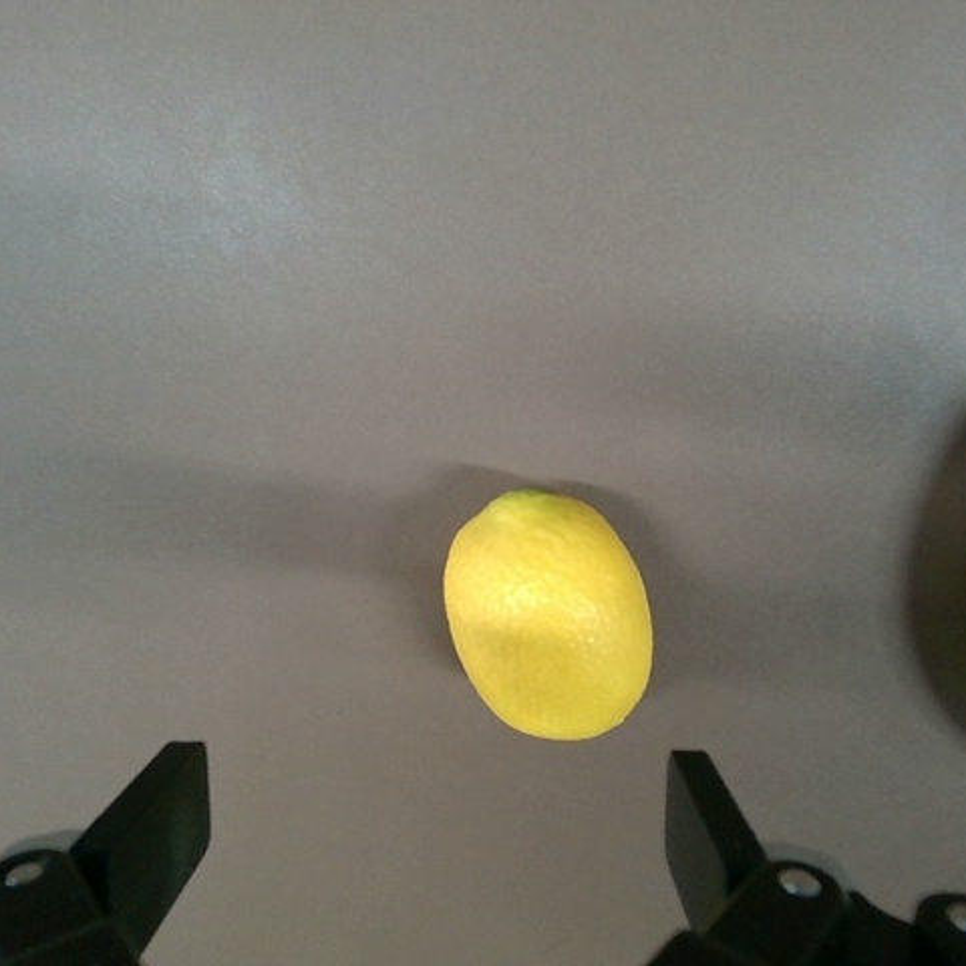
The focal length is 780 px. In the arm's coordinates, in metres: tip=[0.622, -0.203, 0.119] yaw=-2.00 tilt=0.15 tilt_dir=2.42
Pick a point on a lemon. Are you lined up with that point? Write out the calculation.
Lemon: pixel (552, 614)
Going straight down, the gripper lands at: (463, 644)
Gap right in the image ≈ 0.026 m
Gap up in the image ≈ 0.012 m
Image right, in the arm's axes = (cos(yaw), sin(yaw)) = (cos(-2.00), sin(-2.00)) = (-0.416, -0.909)
Image up, in the arm's axes = (-sin(yaw), cos(yaw)) = (0.909, -0.416)
Move = gap right * image right + gap up * image up = 0.026 * (-0.416, -0.909) + 0.012 * (0.909, -0.416) = (0.000, -0.029) m
New position = tip + move = (0.622, -0.203) + (0.000, -0.029) = (0.622, -0.232) m
Distance to move = sqrt(0.000^2 + (-0.029)^2) = 0.029 m
Lined up (within 0.02 m)? 0.029 >= 0.02, so no
